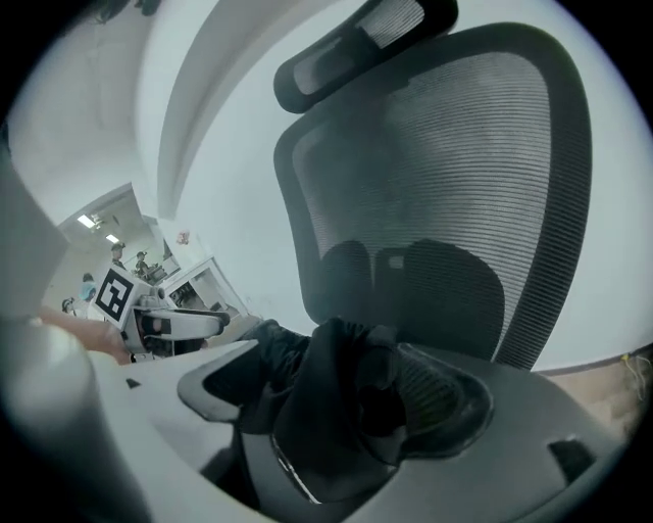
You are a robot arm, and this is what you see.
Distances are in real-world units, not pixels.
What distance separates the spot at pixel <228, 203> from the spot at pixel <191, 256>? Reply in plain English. About 0.882 meters, straight-line.
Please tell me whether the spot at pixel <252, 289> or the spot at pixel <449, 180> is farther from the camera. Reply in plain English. The spot at pixel <252, 289> is further.
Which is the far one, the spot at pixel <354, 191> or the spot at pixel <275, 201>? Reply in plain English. The spot at pixel <275, 201> is deeper.
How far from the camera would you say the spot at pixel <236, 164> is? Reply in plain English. Roughly 0.475 meters from the viewpoint.
